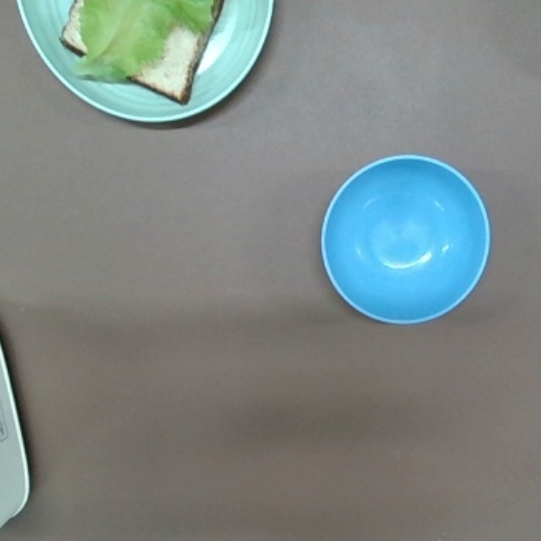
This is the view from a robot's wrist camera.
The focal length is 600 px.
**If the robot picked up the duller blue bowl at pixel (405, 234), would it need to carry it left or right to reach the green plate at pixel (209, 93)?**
left

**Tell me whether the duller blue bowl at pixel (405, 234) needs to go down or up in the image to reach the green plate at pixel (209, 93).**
up

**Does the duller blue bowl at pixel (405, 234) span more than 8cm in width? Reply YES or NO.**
YES

